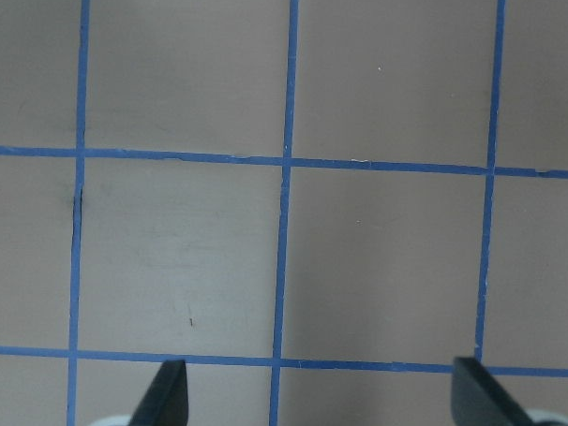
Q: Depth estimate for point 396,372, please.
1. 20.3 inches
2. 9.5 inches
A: 1
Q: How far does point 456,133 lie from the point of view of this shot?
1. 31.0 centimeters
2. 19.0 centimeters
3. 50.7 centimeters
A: 3
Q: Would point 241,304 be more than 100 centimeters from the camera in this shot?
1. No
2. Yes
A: 1
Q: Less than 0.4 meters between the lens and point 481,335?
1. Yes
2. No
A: 2
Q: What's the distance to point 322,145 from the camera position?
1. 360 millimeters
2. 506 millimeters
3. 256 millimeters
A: 2
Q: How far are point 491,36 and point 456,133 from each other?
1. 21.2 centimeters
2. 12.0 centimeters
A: 2
